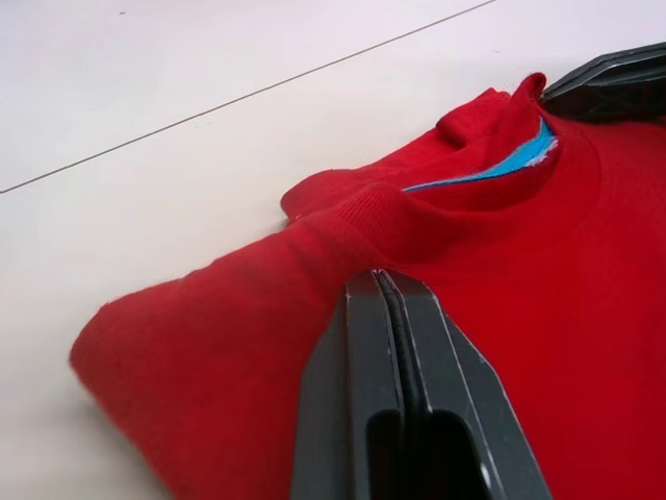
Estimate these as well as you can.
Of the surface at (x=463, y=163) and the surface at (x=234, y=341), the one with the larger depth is the surface at (x=463, y=163).
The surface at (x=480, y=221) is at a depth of 12.1 centimetres.
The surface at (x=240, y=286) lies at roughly 9.6 centimetres from the camera.
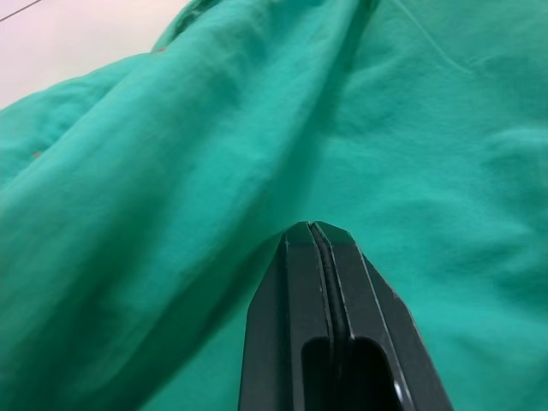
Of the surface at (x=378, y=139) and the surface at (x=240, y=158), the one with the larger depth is the surface at (x=378, y=139).
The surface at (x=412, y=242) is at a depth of 8.9 centimetres.
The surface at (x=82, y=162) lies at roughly 6.8 centimetres from the camera.
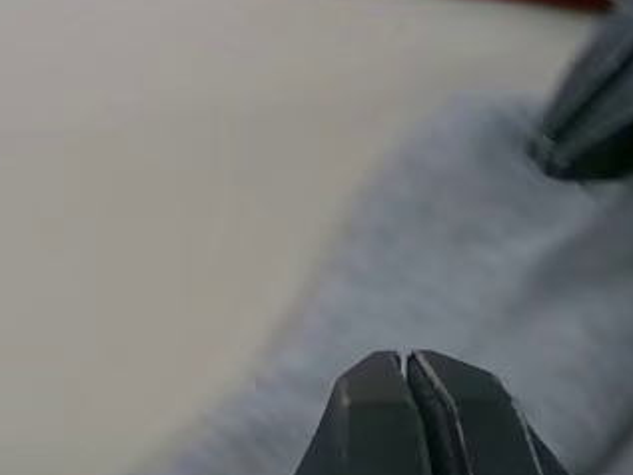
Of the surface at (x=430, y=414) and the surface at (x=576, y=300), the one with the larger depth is the surface at (x=576, y=300).
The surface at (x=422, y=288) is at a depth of 16.3 centimetres.
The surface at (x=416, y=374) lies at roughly 8.4 centimetres from the camera.
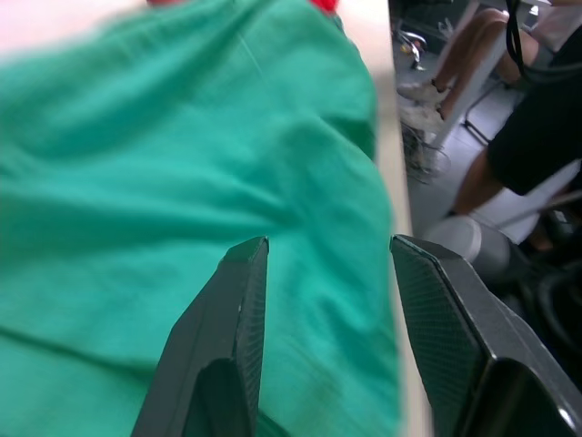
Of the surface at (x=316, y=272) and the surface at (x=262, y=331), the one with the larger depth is the surface at (x=316, y=272).
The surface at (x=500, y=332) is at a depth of 6.0 centimetres.
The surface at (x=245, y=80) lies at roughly 23.1 centimetres from the camera.
